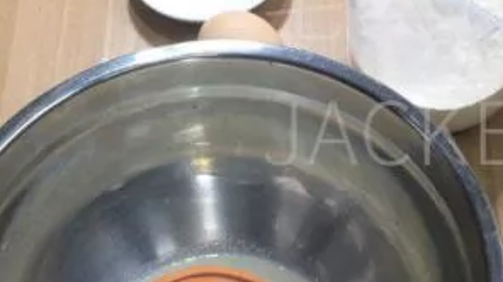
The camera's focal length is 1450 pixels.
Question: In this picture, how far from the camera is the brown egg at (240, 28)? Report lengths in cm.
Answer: About 95 centimetres.

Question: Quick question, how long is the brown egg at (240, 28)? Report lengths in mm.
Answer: About 51 millimetres.

